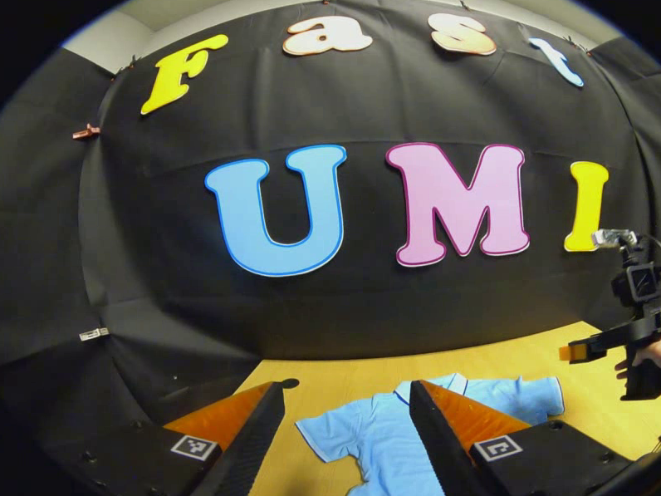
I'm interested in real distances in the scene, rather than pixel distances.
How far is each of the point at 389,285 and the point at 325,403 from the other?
1.160ft

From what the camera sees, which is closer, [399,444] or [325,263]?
[399,444]

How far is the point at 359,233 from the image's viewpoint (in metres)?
0.586

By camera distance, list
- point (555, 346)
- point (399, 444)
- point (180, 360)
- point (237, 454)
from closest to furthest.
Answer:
point (237, 454) < point (399, 444) < point (555, 346) < point (180, 360)

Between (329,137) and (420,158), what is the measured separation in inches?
8.33

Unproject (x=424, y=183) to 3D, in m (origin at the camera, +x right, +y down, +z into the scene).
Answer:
(0.206, -0.166, 0.548)

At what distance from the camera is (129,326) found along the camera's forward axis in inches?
22.39

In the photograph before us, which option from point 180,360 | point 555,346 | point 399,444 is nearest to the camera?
point 399,444

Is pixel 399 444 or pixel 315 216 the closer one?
pixel 399 444

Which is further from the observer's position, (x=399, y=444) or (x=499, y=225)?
(x=499, y=225)

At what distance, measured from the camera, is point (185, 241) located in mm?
619

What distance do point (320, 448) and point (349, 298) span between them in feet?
1.286

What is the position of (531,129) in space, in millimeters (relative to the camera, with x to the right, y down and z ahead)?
(503, -363, 472)

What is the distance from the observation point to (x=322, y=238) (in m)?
0.588

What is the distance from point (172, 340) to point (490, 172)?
0.989m

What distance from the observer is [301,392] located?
56.7cm

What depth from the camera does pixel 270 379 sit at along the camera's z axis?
25.17 inches

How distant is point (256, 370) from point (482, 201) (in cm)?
80.1

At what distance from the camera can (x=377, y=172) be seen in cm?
56.1

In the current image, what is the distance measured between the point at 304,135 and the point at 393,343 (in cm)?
63.4

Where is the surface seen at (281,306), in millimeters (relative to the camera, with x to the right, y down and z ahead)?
(-127, 168, 650)

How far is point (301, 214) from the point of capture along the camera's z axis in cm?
58.4

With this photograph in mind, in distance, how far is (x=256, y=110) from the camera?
55.8 centimetres
